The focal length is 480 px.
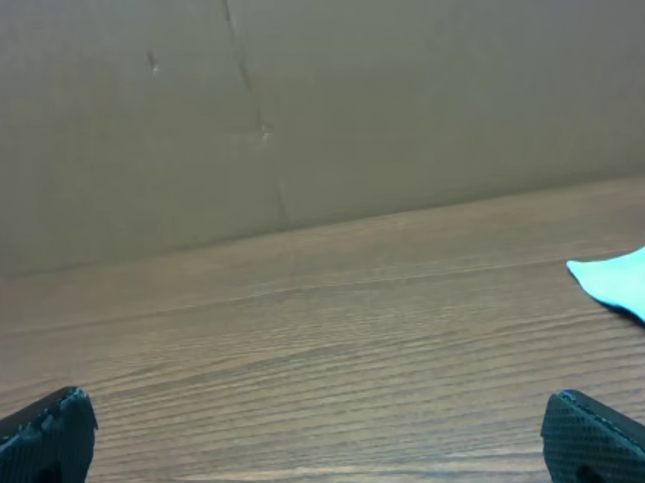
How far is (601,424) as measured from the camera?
0.078 metres

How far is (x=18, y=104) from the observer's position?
1.892ft

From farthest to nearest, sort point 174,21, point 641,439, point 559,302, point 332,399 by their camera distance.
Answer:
point 174,21
point 559,302
point 332,399
point 641,439

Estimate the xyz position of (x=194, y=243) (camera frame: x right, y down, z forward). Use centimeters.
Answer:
(-17.8, 0.3, 66.9)

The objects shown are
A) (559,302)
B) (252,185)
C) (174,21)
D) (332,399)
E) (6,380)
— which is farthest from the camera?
(252,185)

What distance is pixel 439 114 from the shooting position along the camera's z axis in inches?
22.74

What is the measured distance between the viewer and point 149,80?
561 mm

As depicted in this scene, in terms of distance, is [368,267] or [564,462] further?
[368,267]

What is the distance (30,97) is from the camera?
22.53 inches

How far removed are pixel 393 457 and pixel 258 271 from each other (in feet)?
1.001

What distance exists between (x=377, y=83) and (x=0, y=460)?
1.807 ft

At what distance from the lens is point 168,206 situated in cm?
64.1

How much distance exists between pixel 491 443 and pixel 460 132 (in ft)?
1.290

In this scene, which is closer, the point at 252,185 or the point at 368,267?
the point at 368,267

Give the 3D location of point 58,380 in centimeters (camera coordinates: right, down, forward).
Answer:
(-24.8, 13.0, 44.8)

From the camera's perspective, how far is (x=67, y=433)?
85 millimetres

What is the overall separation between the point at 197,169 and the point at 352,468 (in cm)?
43.2

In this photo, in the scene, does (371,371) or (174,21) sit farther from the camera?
(174,21)

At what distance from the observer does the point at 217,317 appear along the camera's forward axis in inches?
19.35

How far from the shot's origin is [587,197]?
22.13 inches

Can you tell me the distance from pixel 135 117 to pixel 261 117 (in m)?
0.154

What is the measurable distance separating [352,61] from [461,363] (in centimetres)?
36.0

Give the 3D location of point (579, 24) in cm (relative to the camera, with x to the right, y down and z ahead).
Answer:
(28.2, -23.9, 52.6)
